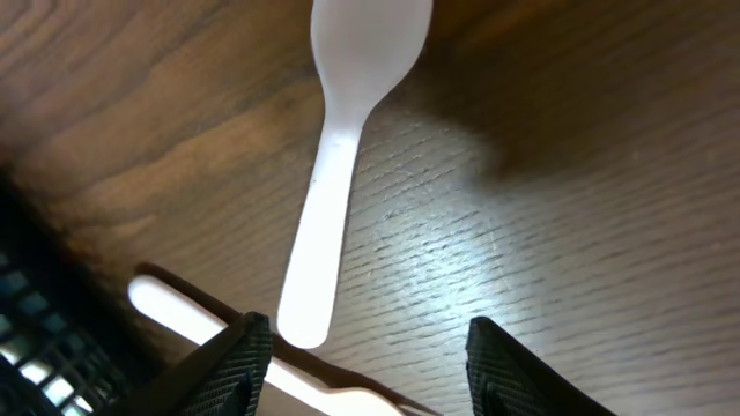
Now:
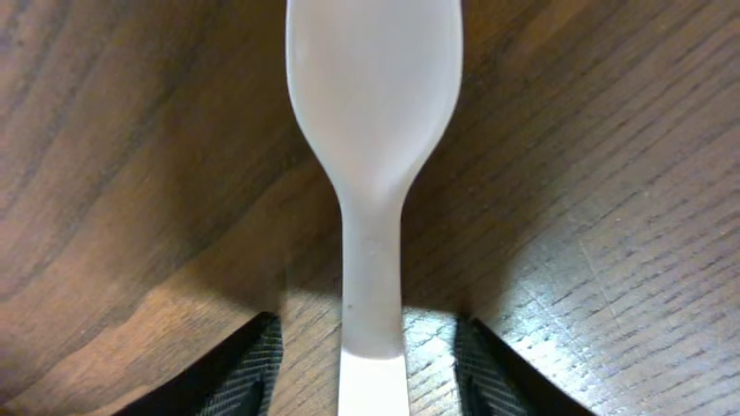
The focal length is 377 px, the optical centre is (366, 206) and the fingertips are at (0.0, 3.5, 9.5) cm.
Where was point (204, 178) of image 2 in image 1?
[238, 69]
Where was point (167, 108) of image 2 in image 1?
[224, 11]
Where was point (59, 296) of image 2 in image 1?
[109, 133]
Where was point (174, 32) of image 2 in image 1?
out of view
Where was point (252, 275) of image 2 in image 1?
[253, 150]
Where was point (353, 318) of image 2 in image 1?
[316, 190]
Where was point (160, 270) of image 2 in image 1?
[188, 131]
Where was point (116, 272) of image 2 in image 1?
[155, 125]
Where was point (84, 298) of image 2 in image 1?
[128, 139]
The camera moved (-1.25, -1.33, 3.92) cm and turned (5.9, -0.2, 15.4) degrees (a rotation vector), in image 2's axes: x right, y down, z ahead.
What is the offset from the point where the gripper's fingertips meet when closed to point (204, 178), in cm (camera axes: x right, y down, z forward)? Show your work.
Same point in image 1: (238, 69)
Lens distortion: small
With the camera's turn undone = (238, 69) rotated by (-5.9, 0.2, -15.4) degrees = (217, 148)
Disparity in y = 148 - 178 = -30 px
Pixels from centre = 148 - 206 = -58 px
Depth = (focal length × move down - pixels from centre × move ahead) / disparity = (377 × (-1.33) - (-58) × 3.92) / (-30) = (-501.41 - (-227.36)) / (-30) = -274.05 / (-30) = 9.1 cm
Right of the camera = (x - centre x) × depth / focal length = (204 - 366) × 9.1 / 377 = -3.9 cm
Down from the camera = (y - centre y) × depth / focal length = (178 - 206) × 9.1 / 377 = -0.7 cm
From the fingertips = (right, down, depth) - fingertips = (-3.9, -0.7, 9.1) - (0.0, 3.5, 9.5) = (-3.9, -4.2, -0.4) cm
Between the fingers? no
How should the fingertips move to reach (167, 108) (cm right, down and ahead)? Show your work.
Same point in image 1: (224, 11)
Lens distortion: small
With the camera's turn undone = (224, 11) rotated by (-5.9, 0.2, -15.4) degrees = (192, 99)
Disparity in x = 192 - 167 = 25 px
Pixels from centre = 192 - 366 = -174 px
Depth = (focal length × move right - pixels from centre × move ahead) / disparity = (377 × (-1.25) - (-174) × 3.92) / 25 = (-471.25 - (-682.08)) / 25 = 210.83 / 25 = 8.4 cm
Right of the camera = (x - centre x) × depth / focal length = (167 - 366) × 8.4 / 377 = -4.4 cm
Down from the camera = (y - centre y) × depth / focal length = (108 - 206) × 8.4 / 377 = -2.2 cm
From the fingertips = (right, down, depth) - fingertips = (-4.4, -2.2, 8.4) - (0.0, 3.5, 9.5) = (-4.4, -5.7, -1.1) cm
Between the fingers? no
